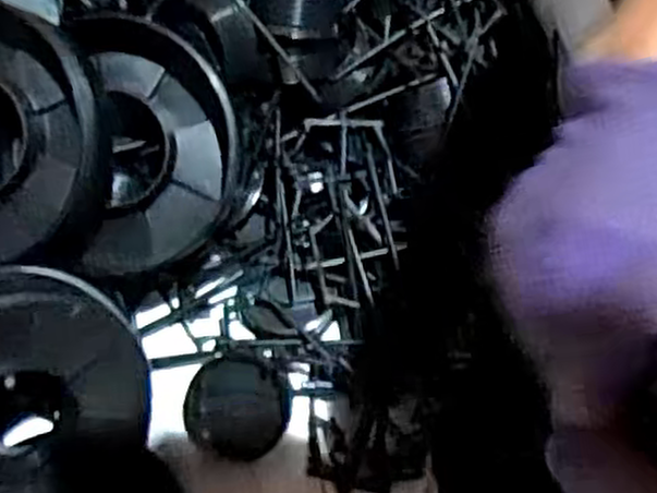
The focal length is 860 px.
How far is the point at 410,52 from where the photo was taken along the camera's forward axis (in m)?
0.578

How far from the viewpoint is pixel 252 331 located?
58.6 centimetres

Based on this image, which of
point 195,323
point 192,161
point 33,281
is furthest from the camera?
point 195,323

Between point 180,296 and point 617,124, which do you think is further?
point 180,296

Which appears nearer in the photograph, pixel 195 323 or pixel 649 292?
pixel 649 292

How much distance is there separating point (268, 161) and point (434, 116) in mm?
116

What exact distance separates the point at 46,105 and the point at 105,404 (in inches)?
6.87

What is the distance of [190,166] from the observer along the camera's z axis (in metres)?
0.540

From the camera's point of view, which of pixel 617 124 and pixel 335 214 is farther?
pixel 335 214

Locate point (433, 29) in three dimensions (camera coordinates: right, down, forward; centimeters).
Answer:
(6.9, -14.2, 56.9)

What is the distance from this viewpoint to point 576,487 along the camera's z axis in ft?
0.947

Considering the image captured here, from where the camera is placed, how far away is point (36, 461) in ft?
1.560

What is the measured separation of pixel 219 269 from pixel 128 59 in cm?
15.8

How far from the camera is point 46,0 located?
0.573 meters

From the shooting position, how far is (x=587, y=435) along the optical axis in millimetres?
290

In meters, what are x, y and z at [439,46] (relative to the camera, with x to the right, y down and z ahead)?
(0.074, -0.133, 0.573)

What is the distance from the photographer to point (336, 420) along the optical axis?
56.7cm

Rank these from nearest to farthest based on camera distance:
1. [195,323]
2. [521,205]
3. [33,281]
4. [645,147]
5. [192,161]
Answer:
[645,147]
[521,205]
[33,281]
[192,161]
[195,323]

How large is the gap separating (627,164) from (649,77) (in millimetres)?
27

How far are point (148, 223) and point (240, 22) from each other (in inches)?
5.56

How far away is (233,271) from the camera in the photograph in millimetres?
601

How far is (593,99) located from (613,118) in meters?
0.013

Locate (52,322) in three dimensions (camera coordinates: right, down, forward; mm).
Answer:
(-143, 39, 447)
